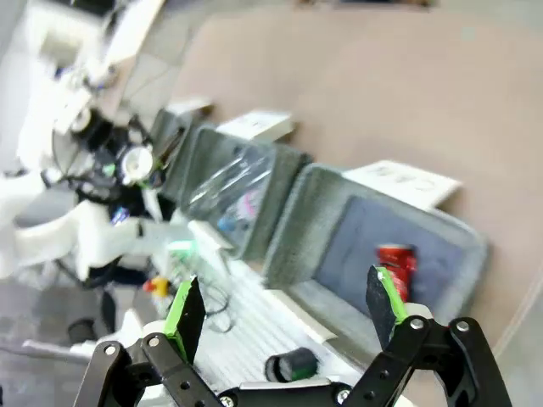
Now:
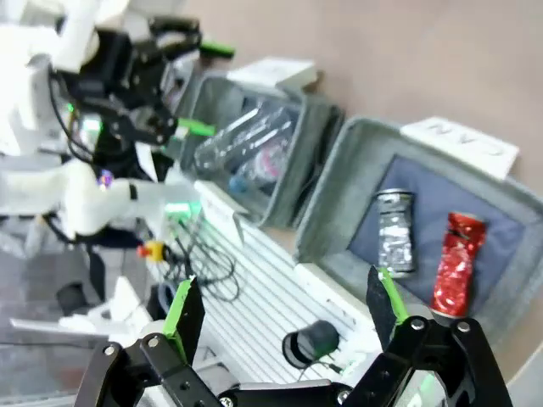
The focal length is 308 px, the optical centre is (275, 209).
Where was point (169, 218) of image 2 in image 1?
[172, 256]
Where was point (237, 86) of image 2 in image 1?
[226, 137]
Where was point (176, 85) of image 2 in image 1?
[179, 133]
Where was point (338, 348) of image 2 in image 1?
[315, 372]
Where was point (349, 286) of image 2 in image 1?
[312, 310]
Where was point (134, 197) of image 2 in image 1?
[141, 235]
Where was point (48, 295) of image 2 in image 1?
[59, 329]
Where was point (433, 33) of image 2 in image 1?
[389, 84]
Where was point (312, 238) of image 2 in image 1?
[280, 268]
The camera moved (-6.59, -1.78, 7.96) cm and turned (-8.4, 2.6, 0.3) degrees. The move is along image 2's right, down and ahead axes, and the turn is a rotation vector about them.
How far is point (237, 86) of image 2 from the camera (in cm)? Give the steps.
In image 1: (226, 137)
Lens distortion: too large to triangulate
Depth: about 60.1 cm
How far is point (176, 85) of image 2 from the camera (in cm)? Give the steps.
In image 1: (179, 133)
Lens distortion: too large to triangulate
Depth: about 77.5 cm
